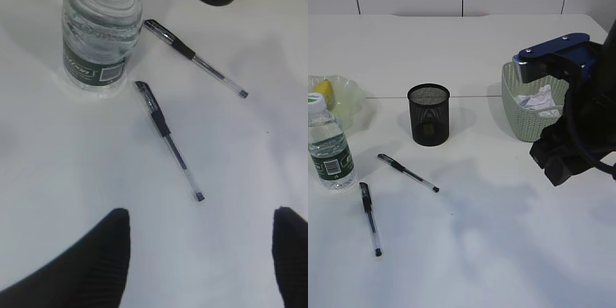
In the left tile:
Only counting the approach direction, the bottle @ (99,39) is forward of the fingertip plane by 5.9 in.
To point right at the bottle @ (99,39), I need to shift 3.0 in left and 2.4 in up.
